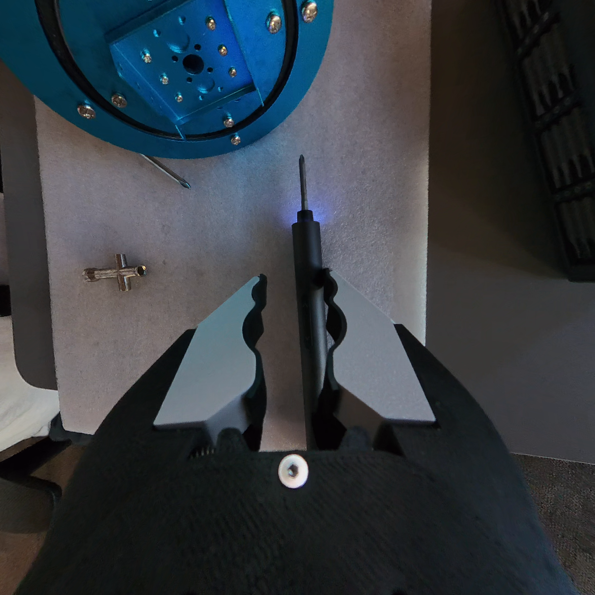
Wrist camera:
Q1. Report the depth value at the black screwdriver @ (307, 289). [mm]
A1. Roughly 142 mm.

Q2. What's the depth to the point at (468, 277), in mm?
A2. Roughly 140 mm.

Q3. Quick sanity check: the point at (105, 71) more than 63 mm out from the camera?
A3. Yep.

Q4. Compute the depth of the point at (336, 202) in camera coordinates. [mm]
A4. Roughly 150 mm.

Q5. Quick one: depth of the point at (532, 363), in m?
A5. Roughly 0.137 m.

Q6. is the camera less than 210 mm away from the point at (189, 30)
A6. Yep.

